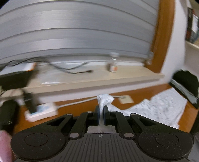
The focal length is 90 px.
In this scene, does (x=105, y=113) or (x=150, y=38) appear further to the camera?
(x=150, y=38)

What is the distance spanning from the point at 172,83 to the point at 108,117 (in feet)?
2.930

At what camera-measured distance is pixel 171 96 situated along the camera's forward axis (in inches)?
21.07

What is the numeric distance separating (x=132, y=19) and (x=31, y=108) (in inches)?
22.17

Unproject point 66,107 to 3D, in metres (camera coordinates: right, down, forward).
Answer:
(-0.143, 0.093, 0.351)

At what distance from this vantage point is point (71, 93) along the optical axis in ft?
1.219

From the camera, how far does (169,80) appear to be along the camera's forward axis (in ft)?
2.347

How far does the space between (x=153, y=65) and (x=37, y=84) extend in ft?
2.045

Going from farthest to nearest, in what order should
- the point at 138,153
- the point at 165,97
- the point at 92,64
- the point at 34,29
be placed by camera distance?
the point at 165,97
the point at 92,64
the point at 34,29
the point at 138,153

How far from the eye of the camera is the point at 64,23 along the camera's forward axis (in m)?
0.279

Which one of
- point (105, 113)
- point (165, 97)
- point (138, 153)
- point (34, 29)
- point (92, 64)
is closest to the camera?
point (138, 153)

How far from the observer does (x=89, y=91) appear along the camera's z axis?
1.326 ft

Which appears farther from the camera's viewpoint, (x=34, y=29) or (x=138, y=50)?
(x=138, y=50)

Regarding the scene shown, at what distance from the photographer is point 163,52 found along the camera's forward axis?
1.488 feet

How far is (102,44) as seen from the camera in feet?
1.274

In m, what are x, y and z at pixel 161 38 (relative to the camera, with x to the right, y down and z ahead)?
(0.365, -0.275, 0.428)

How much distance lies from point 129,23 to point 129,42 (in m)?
0.101

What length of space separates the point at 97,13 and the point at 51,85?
1.067 ft

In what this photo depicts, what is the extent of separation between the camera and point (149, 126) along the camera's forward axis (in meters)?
0.067

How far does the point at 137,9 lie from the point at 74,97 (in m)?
0.523

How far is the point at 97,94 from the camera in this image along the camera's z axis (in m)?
0.432

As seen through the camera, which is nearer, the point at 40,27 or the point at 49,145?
the point at 49,145

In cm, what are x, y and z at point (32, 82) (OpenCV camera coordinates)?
(-25.0, -0.8, 26.8)
